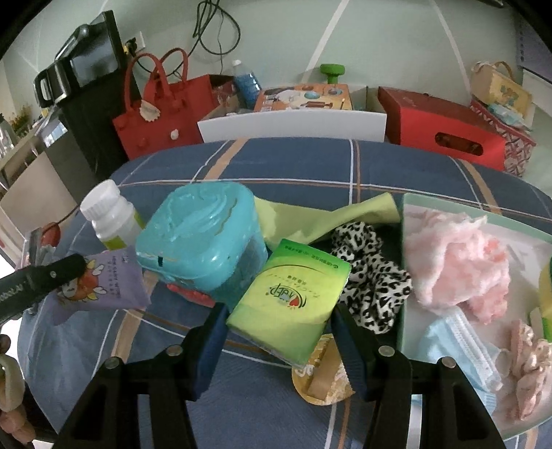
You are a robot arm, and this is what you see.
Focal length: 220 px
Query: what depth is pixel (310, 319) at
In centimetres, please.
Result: ~10.1 centimetres
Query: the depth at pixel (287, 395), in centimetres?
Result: ~12.5 centimetres
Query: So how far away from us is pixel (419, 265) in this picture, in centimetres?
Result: ~13.2 centimetres
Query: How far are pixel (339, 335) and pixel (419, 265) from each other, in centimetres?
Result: ~8.2 centimetres
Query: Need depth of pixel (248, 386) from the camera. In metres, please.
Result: ~0.133 metres
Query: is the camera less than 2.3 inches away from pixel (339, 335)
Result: no
